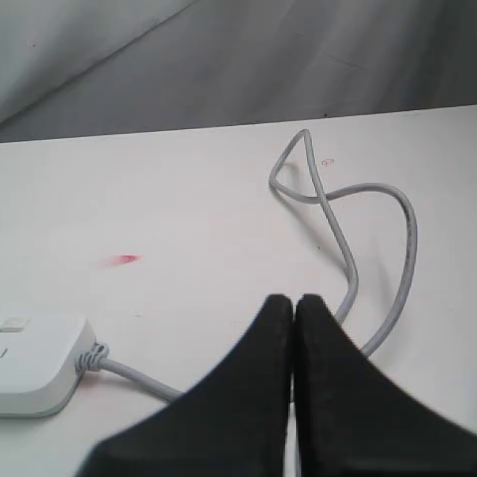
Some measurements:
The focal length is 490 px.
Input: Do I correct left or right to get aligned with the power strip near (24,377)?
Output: Left.
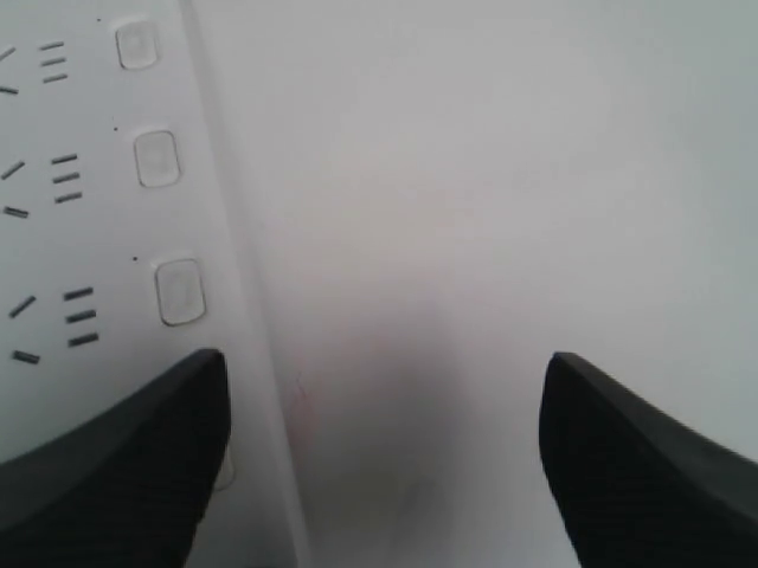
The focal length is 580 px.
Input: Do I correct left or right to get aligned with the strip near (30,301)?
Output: Left.
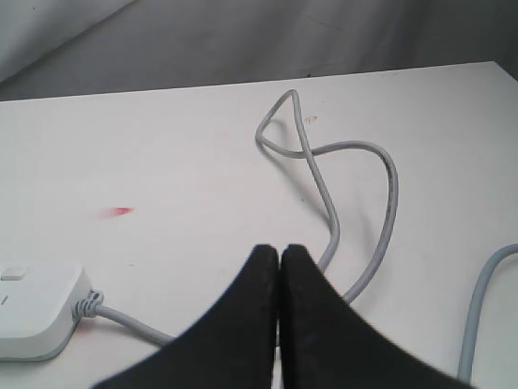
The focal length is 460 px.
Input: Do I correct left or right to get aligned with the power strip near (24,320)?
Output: Left.
